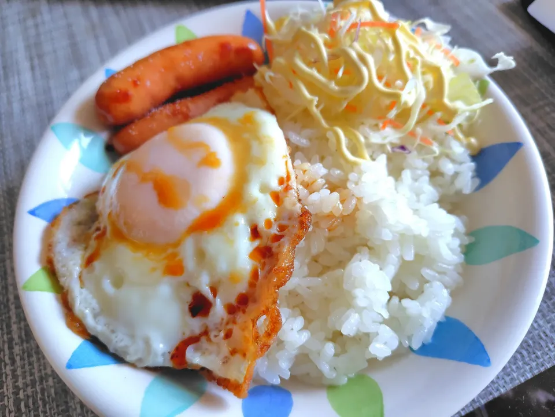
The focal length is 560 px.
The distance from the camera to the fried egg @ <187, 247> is 20.8 cm.
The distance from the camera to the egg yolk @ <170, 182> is 21.5 cm.
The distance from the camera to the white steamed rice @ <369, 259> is 22.9 cm.
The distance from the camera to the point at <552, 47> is 34.2 cm.
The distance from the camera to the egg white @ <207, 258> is 20.5 cm.
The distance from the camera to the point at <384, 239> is 22.8 cm.
